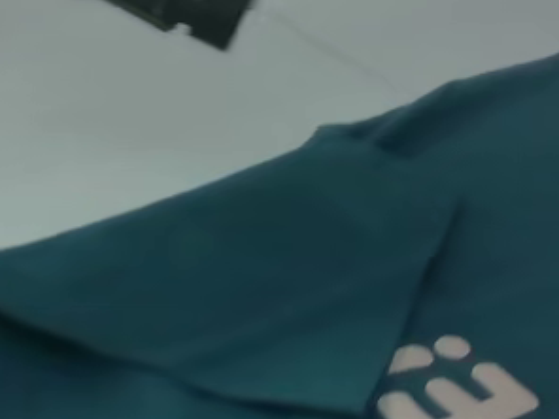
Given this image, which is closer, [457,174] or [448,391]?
[448,391]

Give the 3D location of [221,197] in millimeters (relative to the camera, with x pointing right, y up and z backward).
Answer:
(-29, 6, -568)

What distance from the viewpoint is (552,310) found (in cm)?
49.2

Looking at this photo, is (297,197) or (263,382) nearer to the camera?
(263,382)

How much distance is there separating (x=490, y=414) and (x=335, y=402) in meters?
0.057

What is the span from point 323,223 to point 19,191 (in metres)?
0.160

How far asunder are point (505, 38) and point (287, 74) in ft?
0.477

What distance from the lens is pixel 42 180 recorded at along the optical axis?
59.4cm

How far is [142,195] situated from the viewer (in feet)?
1.903

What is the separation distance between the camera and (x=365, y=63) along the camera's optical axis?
718 millimetres

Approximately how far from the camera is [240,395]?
445 millimetres

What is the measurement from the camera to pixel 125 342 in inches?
18.61

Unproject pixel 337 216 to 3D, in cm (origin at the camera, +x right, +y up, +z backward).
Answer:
(2.8, -0.3, -55.8)

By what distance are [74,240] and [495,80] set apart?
275mm

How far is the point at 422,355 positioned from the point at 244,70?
0.293 metres

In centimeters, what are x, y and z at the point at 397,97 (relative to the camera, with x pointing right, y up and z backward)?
(6.8, 6.5, -67.5)

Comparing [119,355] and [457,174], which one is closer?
[119,355]

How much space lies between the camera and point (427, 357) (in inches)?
18.37

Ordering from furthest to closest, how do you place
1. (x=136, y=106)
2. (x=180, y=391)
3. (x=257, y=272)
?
(x=136, y=106)
(x=257, y=272)
(x=180, y=391)

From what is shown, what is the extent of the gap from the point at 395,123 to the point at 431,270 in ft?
0.417

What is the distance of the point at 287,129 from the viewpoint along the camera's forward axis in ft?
2.109

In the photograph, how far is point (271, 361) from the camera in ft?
1.521

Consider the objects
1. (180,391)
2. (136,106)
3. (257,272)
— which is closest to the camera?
(180,391)
